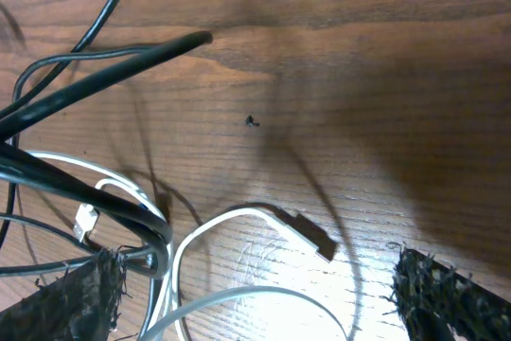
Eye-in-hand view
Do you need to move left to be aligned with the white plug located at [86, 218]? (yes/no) Yes.
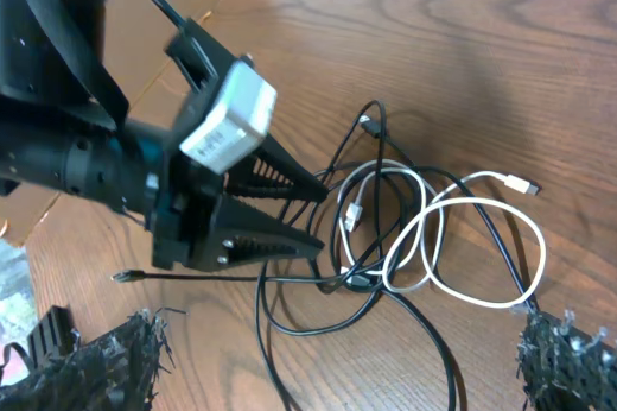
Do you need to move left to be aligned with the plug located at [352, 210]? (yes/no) No.
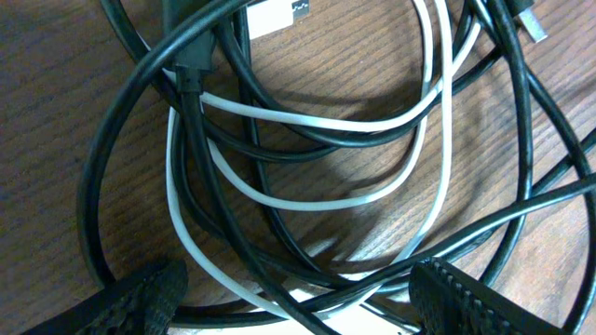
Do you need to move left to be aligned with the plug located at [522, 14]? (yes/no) No.
